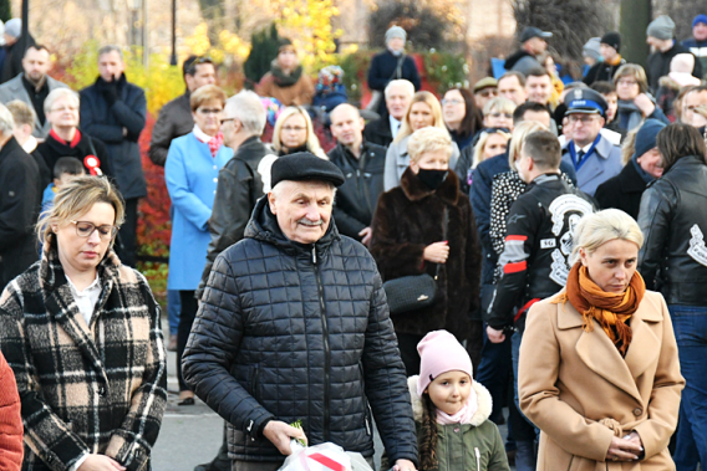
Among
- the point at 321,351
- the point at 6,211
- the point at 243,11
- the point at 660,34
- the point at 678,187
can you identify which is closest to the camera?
the point at 321,351

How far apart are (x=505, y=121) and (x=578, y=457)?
9.83m

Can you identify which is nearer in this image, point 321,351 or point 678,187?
point 321,351

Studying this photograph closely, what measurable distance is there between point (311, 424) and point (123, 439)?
718mm

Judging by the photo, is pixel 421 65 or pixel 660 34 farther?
pixel 421 65

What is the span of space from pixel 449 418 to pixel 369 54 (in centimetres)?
3732

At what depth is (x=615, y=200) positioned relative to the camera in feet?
54.6

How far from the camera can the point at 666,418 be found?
32.1 ft

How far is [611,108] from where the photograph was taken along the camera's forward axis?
22.7 metres

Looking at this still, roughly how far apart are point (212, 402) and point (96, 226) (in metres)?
0.80

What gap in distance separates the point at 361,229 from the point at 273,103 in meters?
8.23

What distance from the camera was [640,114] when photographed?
24.8 meters

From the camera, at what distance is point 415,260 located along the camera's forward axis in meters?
14.8

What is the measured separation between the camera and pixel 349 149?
1862 cm

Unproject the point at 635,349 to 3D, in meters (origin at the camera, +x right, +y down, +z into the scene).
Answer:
(1.11, 0.45, 9.74)

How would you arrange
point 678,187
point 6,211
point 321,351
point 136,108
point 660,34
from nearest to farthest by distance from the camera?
point 321,351, point 678,187, point 6,211, point 136,108, point 660,34

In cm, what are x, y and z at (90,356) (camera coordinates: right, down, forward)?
(-95, 43, 887)

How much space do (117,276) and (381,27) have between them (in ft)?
162

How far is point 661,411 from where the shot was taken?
9.80 meters

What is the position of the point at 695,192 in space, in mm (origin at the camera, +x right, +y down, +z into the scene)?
(1941, -247, 14056)

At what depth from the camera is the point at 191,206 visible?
18.8 meters

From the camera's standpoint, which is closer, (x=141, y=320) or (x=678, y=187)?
(x=141, y=320)

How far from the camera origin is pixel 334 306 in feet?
29.0
